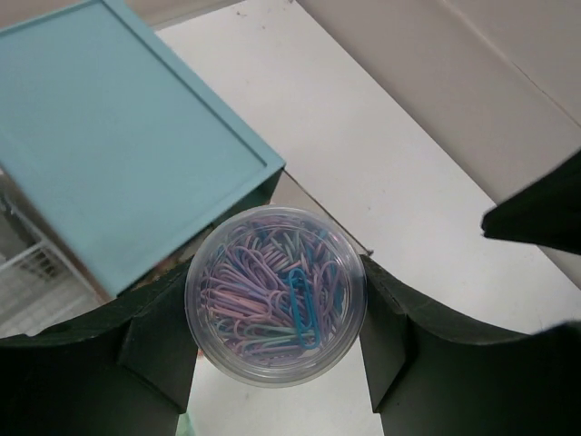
Which of the teal box @ [118, 136] or the spot at pixel [266, 270] is the shorter distance from the camera?
the spot at pixel [266, 270]
Does the camera see the spot at pixel [278, 18] at a greater distance than the paperclip tub @ [271, 272]? Reply YES or NO.
YES
How far into the scene is the spot at pixel [188, 361], counting from the camera? In inches, please.
4.7 in
Which object has the greater depth, the spot at pixel [145, 75] or the spot at pixel [186, 280]?
the spot at pixel [145, 75]
